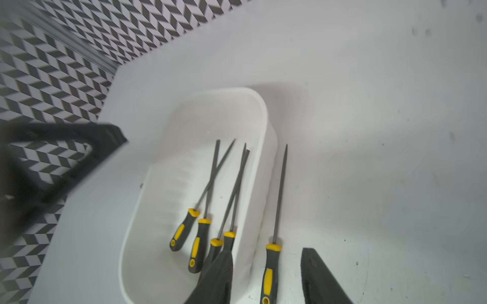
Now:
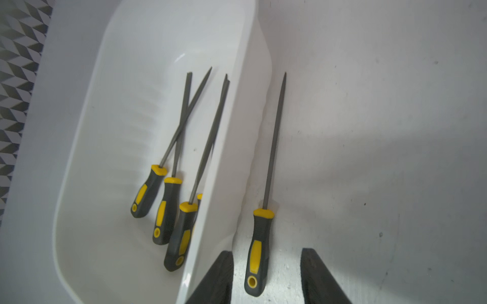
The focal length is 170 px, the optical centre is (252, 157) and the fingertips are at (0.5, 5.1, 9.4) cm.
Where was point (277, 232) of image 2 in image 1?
[283, 262]
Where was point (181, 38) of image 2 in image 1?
[214, 119]
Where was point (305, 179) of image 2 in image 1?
[303, 222]
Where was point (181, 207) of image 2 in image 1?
[211, 242]
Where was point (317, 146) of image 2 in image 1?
[310, 197]
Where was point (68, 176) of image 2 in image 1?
[134, 217]
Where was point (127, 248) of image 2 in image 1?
[166, 275]
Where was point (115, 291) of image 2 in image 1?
out of view
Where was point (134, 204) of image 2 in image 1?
[173, 240]
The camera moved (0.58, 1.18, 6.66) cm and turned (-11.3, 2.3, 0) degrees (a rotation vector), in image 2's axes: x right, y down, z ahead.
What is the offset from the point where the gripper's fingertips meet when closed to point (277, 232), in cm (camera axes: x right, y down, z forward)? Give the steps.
In image 1: (283, 262)
Lens distortion: small, but non-square pixels can throw off triangulation
Depth: about 13.8 cm
Right of the camera: about 2.0 cm
Down from the camera: about 5.7 cm
From the fingertips = (right, down, depth) - fingertips = (2.0, 5.7, 13.8) - (0.5, 5.1, 9.4) = (1.5, 0.6, 4.4) cm
Between the fingers? no
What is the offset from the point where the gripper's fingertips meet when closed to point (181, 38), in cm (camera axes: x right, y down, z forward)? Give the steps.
In image 1: (214, 119)
Lens distortion: small, but non-square pixels can throw off triangulation
Depth: about 18.5 cm
Right of the camera: about -7.9 cm
Down from the camera: about -12.1 cm
From the fingertips = (right, down, depth) - fingertips = (-7.9, -12.1, 18.5) - (0.5, 5.1, 9.4) = (-8.4, -17.2, 9.1) cm
Between the fingers? no
